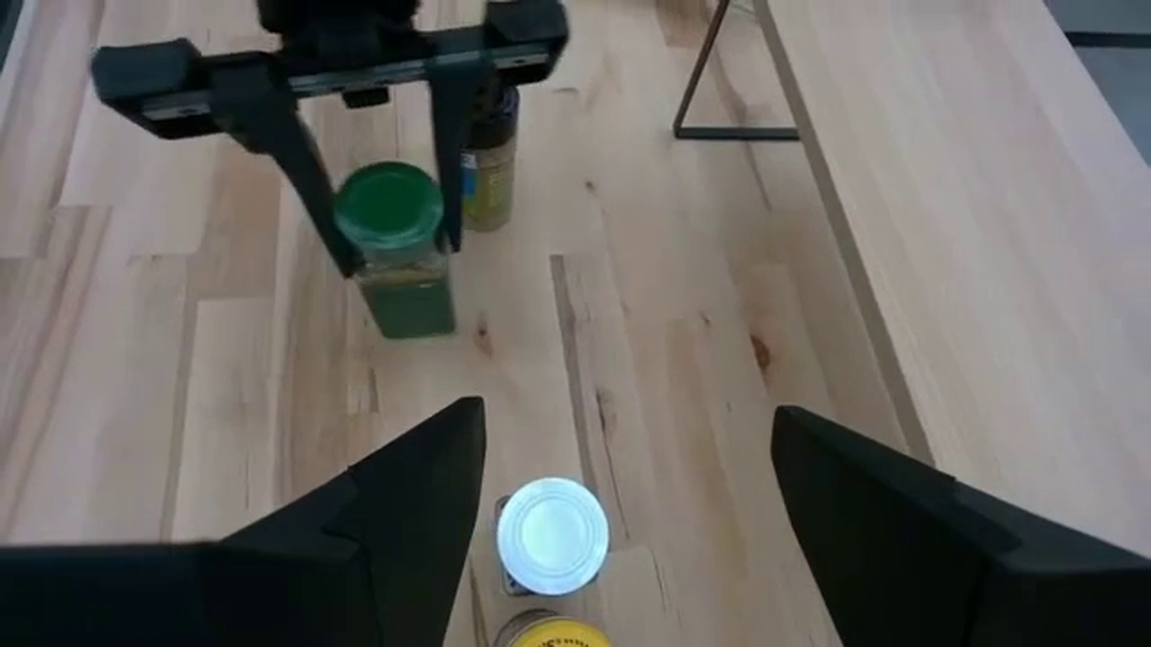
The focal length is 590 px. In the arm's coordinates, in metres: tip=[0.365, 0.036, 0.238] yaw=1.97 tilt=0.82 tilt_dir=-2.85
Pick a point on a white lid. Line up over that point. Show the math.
White lid: pixel (553, 538)
Going straight down, the gripper lands at: (565, 527)
Offset right in the image: about -0.005 m
Offset up in the image: about -0.004 m
Image right, in the arm's axes = (cos(yaw), sin(yaw)) = (cos(1.97), sin(1.97)) = (-0.389, 0.921)
Image up, in the arm's axes = (-sin(yaw), cos(yaw)) = (-0.921, -0.389)
Move = offset right * image right + offset up * image up = -0.005 * (-0.389, 0.921) + (-0.004) * (-0.921, -0.389) = (0.006, -0.003) m
Goal = tip + move = (0.365, 0.036) + (0.006, -0.003) = (0.371, 0.033) m
Length of the move = sqrt(0.006^2 + (-0.003)^2) = 0.007 m
Lined up to begin with (within 0.02 m)? 0.007 < 0.02, so yes
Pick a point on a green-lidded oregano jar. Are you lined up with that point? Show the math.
Green-lidded oregano jar: pixel (389, 203)
Going straight down, the gripper lands at: (565, 527)
Offset right in the image: about -0.080 m
Offset up in the image: about 0.124 m
Image right, in the arm's axes = (cos(yaw), sin(yaw)) = (cos(1.97), sin(1.97)) = (-0.389, 0.921)
Image up, in the arm's axes = (-sin(yaw), cos(yaw)) = (-0.921, -0.389)
Move = offset right * image right + offset up * image up = -0.080 * (-0.389, 0.921) + 0.124 * (-0.921, -0.389) = (-0.083, -0.122) m
Goal = tip + move = (0.365, 0.036) + (-0.083, -0.122) = (0.282, -0.086) m
Length of the move = sqrt((-0.083)^2 + (-0.122)^2) = 0.148 m
Lined up (within 0.02 m)? 0.148 >= 0.02, so no
